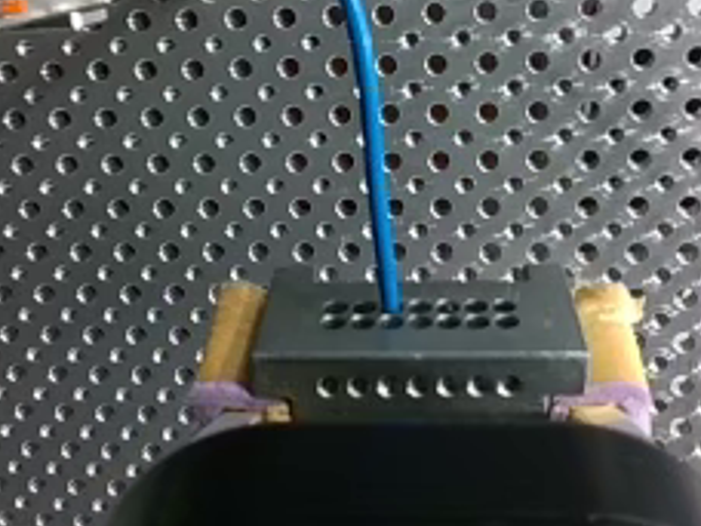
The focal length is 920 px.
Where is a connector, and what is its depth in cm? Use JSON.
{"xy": [419, 342], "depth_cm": 11.1}
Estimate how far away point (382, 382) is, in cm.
11.1
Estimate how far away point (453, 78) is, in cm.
36.8
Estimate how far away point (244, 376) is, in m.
0.11
